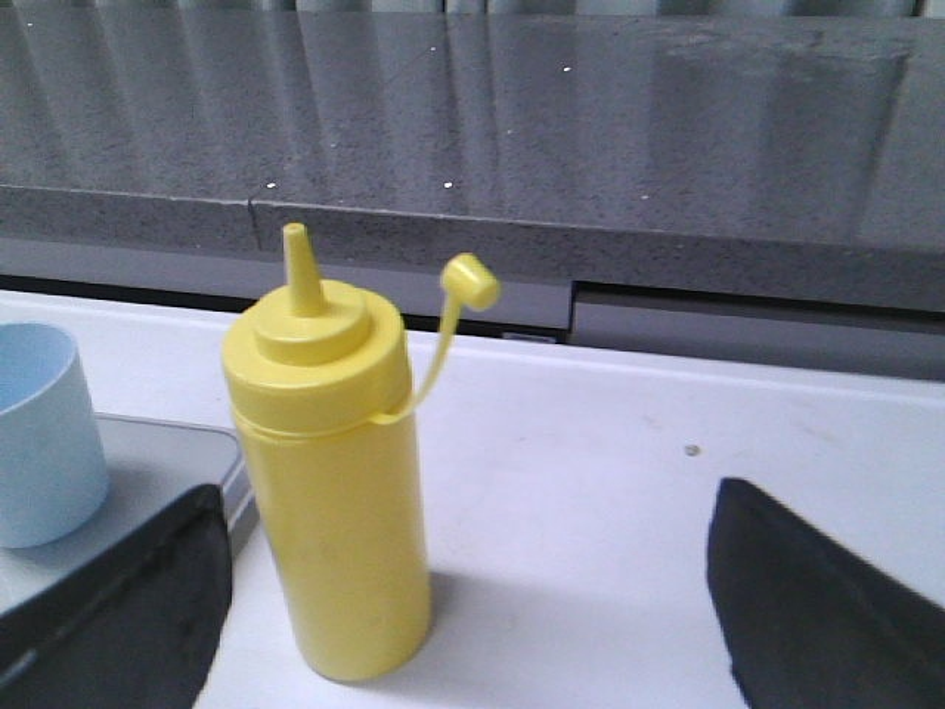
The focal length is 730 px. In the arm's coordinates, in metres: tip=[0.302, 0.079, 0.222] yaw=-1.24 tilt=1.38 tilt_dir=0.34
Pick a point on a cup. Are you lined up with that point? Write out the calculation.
Cup: pixel (53, 476)
Going straight down, the gripper lands: below the image
Offset right in the image: about -0.187 m
Offset up in the image: about 0.152 m
Image right, in the arm's axes = (cos(yaw), sin(yaw)) = (cos(-1.24), sin(-1.24)) = (0.325, -0.946)
Image up, in the arm's axes = (-sin(yaw), cos(yaw)) = (0.946, 0.325)
Move = offset right * image right + offset up * image up = -0.187 * (0.325, -0.946) + 0.152 * (0.946, 0.325) = (0.083, 0.226) m
New position = tip + move = (0.302, 0.079) + (0.083, 0.226) = (0.385, 0.305) m
Length of the move = sqrt(0.083^2 + 0.226^2) = 0.241 m
Lined up (within 0.02 m)? 0.241 >= 0.02, so no
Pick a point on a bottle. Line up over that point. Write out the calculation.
Bottle: pixel (316, 368)
Going straight down, the gripper lands: below the image
Offset right in the image: about -0.053 m
Offset up in the image: about 0.108 m
Image right, in the arm's axes = (cos(yaw), sin(yaw)) = (cos(-1.24), sin(-1.24)) = (0.325, -0.946)
Image up, in the arm's axes = (-sin(yaw), cos(yaw)) = (0.946, 0.325)
Move = offset right * image right + offset up * image up = -0.053 * (0.325, -0.946) + 0.108 * (0.946, 0.325) = (0.085, 0.085) m
New position = tip + move = (0.302, 0.079) + (0.085, 0.085) = (0.387, 0.164) m
Length of the move = sqrt(0.085^2 + 0.085^2) = 0.120 m
Lined up before moving (within 0.02 m)? 0.120 >= 0.02, so no
